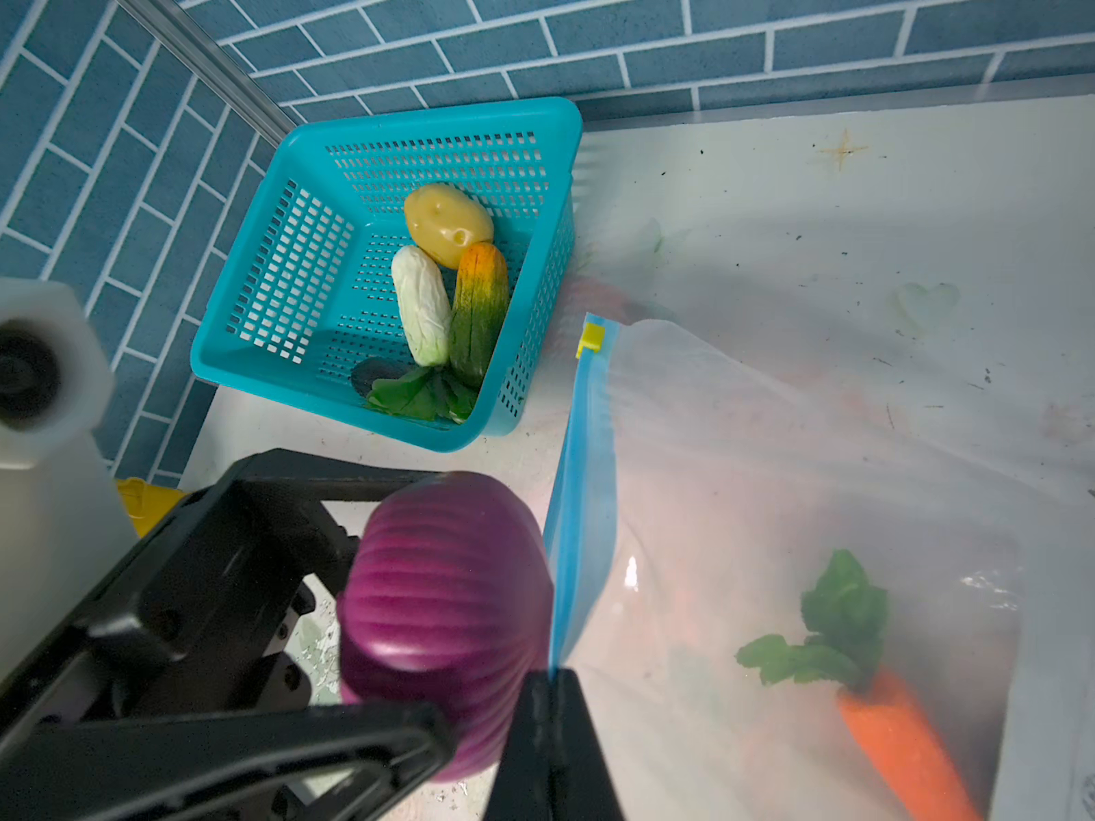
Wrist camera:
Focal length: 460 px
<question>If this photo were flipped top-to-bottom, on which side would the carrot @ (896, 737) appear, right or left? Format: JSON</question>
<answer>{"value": "right"}</answer>
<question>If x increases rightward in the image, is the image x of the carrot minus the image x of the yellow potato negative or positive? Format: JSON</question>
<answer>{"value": "positive"}</answer>
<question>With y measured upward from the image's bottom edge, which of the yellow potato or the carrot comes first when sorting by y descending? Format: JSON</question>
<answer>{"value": "the yellow potato"}</answer>
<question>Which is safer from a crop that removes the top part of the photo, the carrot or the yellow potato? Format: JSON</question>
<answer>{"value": "the carrot"}</answer>
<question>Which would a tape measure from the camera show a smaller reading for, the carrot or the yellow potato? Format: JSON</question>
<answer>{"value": "the carrot"}</answer>
